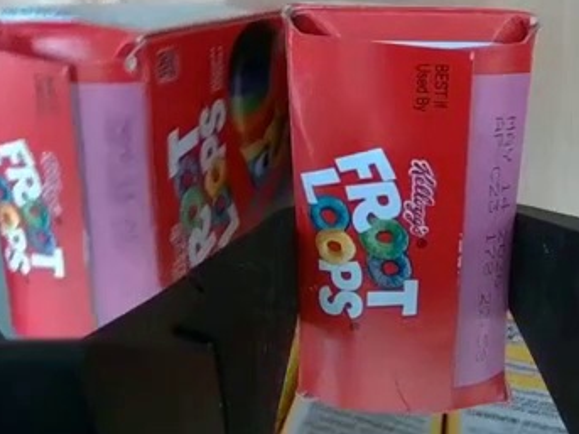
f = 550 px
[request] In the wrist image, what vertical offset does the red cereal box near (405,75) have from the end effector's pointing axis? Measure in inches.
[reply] up: 1.4
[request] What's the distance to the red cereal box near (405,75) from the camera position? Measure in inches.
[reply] 3.2
